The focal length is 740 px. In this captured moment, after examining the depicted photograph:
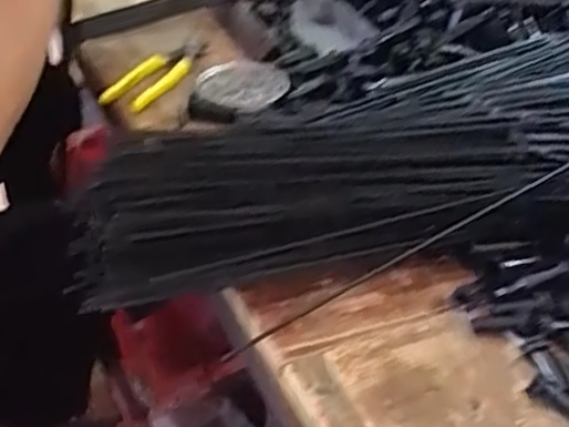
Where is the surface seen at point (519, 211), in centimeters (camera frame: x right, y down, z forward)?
(17.0, -0.2, 54.8)

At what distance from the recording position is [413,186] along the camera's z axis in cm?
53.6

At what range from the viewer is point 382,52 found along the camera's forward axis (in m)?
0.745

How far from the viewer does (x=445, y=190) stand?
534mm

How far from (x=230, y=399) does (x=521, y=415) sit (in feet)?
2.145

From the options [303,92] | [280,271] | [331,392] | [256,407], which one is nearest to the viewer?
[331,392]

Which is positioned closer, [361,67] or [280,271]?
[280,271]

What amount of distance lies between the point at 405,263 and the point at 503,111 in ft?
0.482

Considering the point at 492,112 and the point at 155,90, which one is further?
the point at 155,90

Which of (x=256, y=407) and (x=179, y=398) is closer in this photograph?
(x=179, y=398)

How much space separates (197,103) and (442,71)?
23.6 centimetres

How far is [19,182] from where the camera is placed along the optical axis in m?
1.067

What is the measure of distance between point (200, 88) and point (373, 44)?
0.186 m

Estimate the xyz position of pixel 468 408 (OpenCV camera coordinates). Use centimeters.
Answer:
(11.2, 11.9, 46.5)

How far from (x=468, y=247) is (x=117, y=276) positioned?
0.263 m

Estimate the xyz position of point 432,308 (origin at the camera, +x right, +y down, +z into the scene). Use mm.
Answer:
(104, 67, 531)

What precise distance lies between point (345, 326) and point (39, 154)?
2.304 ft

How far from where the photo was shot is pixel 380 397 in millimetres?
465

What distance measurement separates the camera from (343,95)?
0.709 m

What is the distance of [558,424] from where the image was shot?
18.21 inches

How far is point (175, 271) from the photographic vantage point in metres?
0.507

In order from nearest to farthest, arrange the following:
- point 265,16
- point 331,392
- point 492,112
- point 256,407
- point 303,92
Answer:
1. point 331,392
2. point 492,112
3. point 303,92
4. point 265,16
5. point 256,407

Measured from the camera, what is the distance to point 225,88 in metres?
0.739
